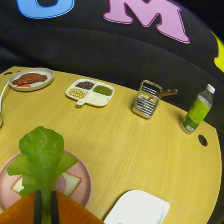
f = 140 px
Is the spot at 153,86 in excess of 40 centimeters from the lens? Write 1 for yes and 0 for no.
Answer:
1
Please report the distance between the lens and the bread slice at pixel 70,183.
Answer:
~22.3 centimeters
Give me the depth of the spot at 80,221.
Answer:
~7.2 centimeters
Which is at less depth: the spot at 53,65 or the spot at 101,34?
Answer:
the spot at 101,34
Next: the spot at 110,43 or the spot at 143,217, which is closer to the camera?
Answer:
the spot at 143,217
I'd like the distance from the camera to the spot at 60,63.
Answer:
~67.1 centimeters
